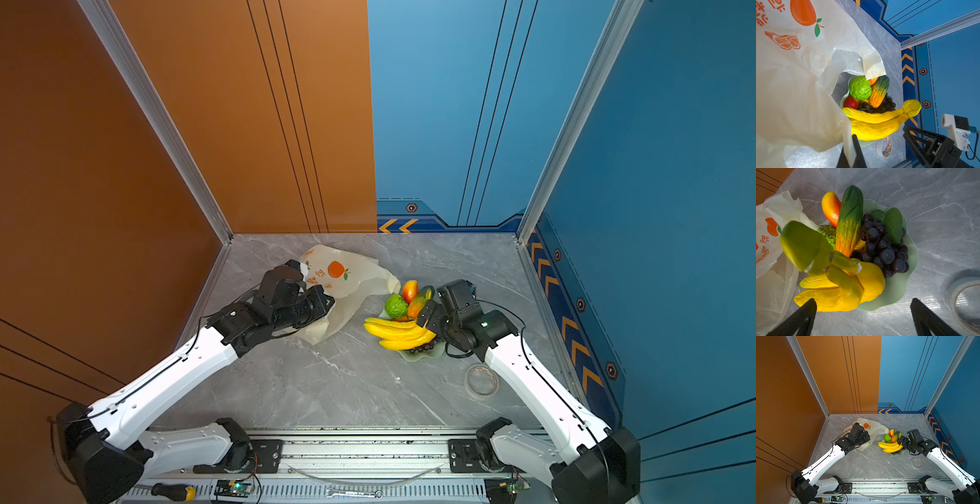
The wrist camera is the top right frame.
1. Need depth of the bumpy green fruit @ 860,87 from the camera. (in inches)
approximately 11.9 in
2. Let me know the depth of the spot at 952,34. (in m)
approximately 0.679 m
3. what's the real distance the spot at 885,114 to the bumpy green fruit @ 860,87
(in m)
approximately 0.109 m
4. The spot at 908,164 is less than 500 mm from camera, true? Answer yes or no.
no
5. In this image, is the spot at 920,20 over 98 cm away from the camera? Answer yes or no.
no
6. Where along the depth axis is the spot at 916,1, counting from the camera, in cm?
approximately 53.1 cm
